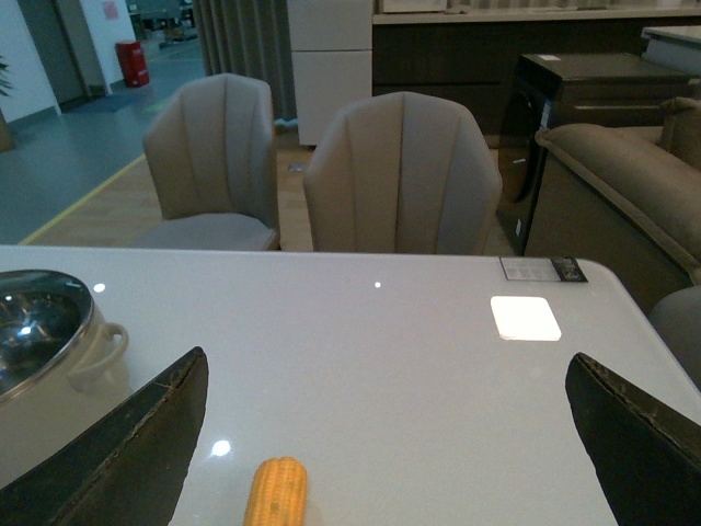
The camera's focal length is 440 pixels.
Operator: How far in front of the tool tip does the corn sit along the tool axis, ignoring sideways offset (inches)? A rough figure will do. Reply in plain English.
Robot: 6 in along the approach axis.
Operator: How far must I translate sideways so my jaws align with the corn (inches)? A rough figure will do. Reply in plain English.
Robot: Close to 3 in to the left.
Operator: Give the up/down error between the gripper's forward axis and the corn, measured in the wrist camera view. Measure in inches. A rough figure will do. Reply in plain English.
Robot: Should be 11 in down.
